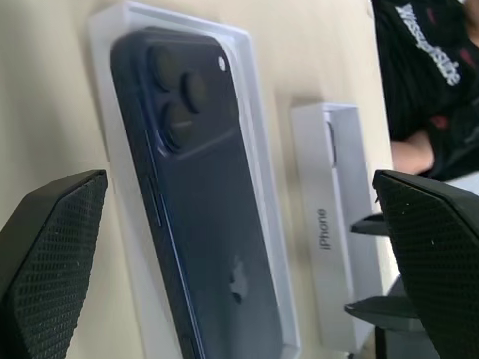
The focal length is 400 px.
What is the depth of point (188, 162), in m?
0.14
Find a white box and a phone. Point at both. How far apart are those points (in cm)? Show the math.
White box: at (327, 130), depth ≈ 27.8 cm
Phone: at (171, 75), depth ≈ 14.2 cm
Offset in the image plane ≈ 9.9 cm
Depth offset = 27.8 - 14.2 = 13.6 cm
Distance = √(offset in the image plane² + depth offset²) = √(9.9² + 13.6²) = 16.8 cm
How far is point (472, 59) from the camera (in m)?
0.94
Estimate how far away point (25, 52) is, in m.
0.12
